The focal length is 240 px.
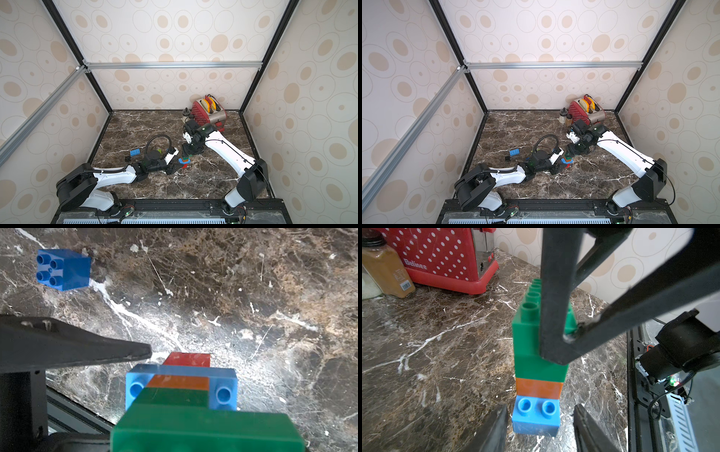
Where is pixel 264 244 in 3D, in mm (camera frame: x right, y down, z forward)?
(81, -83, 212)

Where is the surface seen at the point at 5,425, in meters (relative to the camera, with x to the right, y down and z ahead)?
(-0.091, 0.042, 0.143)

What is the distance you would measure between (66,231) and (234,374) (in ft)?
0.82

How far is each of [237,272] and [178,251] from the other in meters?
0.06

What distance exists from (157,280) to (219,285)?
0.07 metres

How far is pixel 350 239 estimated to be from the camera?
18.6cm

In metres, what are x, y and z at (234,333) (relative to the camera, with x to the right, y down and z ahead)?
(0.059, -0.007, 0.249)

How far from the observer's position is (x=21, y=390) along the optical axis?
16.1 centimetres

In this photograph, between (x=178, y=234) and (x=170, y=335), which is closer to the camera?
(x=178, y=234)

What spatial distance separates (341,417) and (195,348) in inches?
6.61

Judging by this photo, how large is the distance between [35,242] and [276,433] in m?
0.33

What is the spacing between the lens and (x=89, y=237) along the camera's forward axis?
0.27 meters

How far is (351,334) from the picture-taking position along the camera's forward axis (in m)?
0.21

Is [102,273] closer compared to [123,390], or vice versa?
[102,273]

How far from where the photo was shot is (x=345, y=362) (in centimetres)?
21.8

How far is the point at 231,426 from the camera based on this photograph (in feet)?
0.28

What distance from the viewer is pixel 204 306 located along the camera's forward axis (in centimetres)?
25.1

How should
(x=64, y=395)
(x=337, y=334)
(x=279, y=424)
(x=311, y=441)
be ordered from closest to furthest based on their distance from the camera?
(x=279, y=424)
(x=337, y=334)
(x=311, y=441)
(x=64, y=395)

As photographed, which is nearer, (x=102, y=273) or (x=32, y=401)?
(x=32, y=401)

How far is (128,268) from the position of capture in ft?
0.88

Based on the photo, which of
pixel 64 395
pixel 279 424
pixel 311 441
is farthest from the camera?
pixel 64 395

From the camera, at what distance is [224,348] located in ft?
0.85
